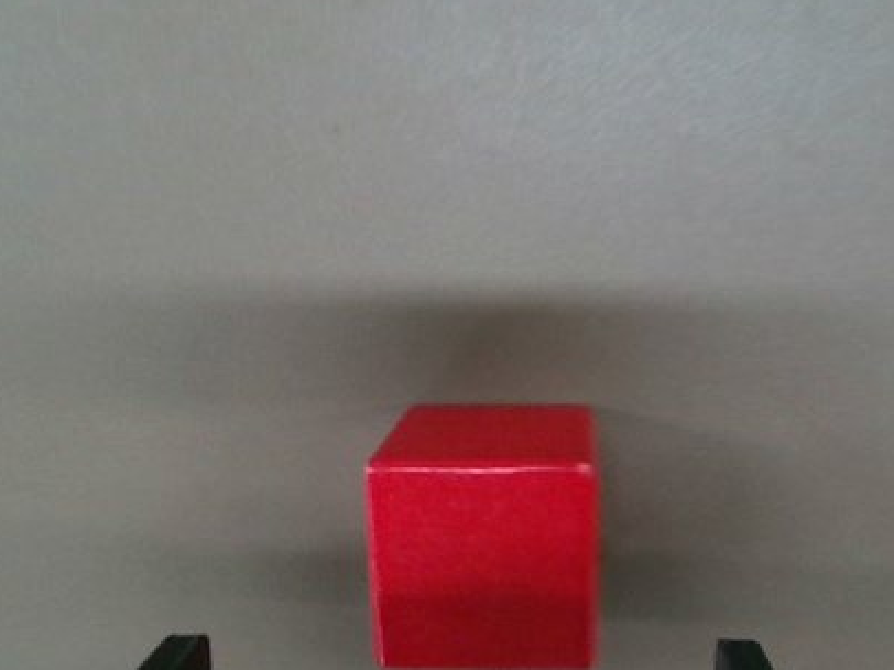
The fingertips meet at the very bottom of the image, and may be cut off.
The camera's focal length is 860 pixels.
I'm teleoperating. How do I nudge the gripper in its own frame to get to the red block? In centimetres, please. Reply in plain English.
Head 0.2 cm to the right, 2.8 cm up and 1.8 cm forward.
